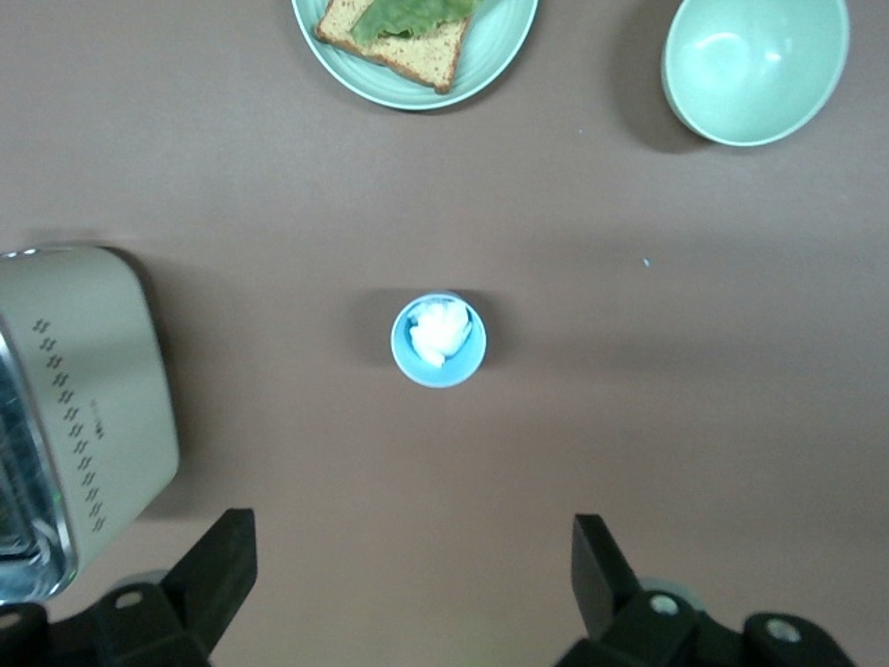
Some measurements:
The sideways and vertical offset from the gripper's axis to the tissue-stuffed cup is 0 centimeters right and 3 centimeters up.
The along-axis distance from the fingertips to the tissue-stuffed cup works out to 33 centimeters.
